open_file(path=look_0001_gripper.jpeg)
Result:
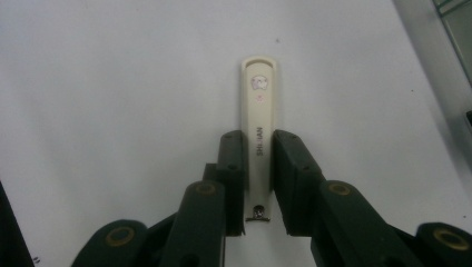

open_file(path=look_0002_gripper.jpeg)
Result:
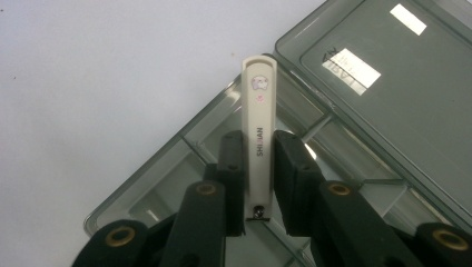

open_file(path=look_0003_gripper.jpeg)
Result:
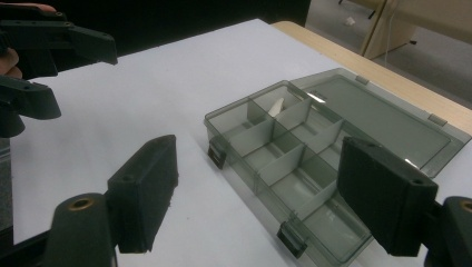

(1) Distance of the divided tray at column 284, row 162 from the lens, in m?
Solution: 0.244 metres
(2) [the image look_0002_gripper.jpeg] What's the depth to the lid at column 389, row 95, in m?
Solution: 0.165 metres
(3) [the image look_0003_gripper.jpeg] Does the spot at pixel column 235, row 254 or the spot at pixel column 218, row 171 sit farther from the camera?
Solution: the spot at pixel column 218, row 171
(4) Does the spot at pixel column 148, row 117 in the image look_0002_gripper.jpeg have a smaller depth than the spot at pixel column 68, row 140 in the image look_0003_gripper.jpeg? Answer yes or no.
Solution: yes
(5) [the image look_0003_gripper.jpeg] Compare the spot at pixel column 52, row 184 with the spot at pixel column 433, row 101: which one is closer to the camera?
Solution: the spot at pixel column 52, row 184
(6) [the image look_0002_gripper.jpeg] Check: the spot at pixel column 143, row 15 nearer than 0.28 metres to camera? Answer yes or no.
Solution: yes
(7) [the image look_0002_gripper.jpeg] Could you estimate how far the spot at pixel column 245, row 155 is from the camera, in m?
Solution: 0.091 metres
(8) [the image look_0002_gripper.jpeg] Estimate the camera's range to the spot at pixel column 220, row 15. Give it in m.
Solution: 0.184 metres
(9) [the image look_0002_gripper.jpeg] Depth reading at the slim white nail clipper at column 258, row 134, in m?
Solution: 0.088 metres
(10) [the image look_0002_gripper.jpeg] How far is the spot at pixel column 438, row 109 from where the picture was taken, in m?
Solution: 0.163 metres
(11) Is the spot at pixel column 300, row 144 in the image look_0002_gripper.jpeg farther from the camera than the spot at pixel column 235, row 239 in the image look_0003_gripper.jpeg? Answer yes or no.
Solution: no
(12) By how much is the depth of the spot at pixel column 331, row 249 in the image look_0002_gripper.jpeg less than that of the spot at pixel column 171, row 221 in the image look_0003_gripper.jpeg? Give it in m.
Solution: 0.174 metres
